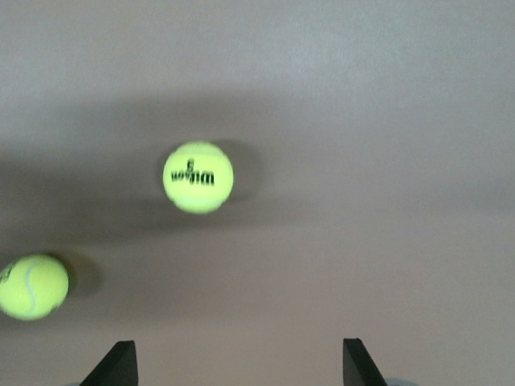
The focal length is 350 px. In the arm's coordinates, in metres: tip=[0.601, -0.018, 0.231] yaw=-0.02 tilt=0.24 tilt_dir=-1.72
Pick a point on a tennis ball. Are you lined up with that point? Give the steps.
Tennis ball: pixel (198, 174)
Going straight down, the gripper lands at: (257, 198)
Error right in the picture ≈ -0.052 m
Error up in the picture ≈ 0.041 m
Picture right, in the arm's axes = (cos(yaw), sin(yaw)) = (cos(-0.02), sin(-0.02)) = (1.000, -0.020)
Picture up, in the arm's axes = (-sin(yaw), cos(yaw)) = (0.020, 1.000)
Move = error right × picture right + error up × picture up = -0.052 × (1.000, -0.020) + 0.041 × (0.020, 1.000) = (-0.051, 0.042) m
New position = tip + move = (0.601, -0.018) + (-0.051, 0.042) = (0.550, 0.024) m
Length of the move = √((-0.051)² + 0.042²) = 0.066 m
Lined up (within 0.02 m)? 0.066 ≥ 0.02, so no
